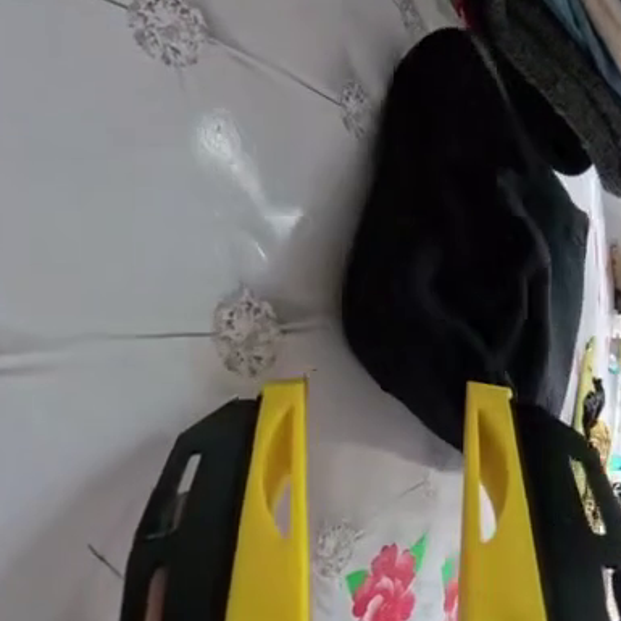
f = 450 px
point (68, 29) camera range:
10 cm
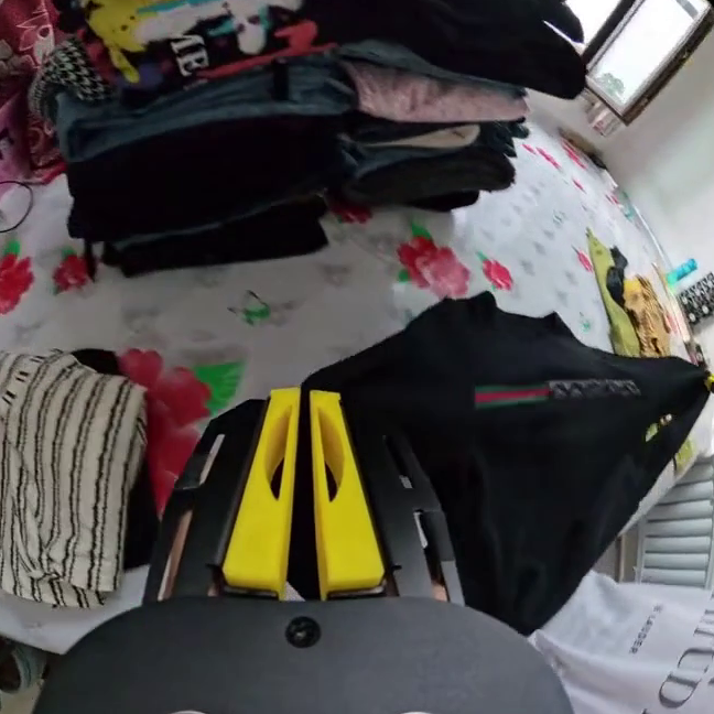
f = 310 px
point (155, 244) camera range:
30 cm
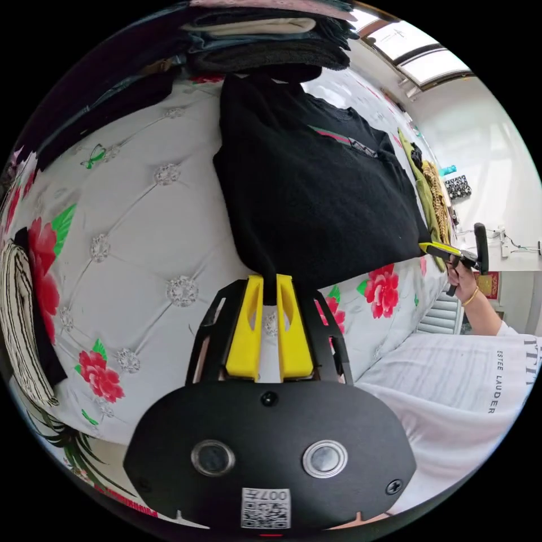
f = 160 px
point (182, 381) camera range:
12 cm
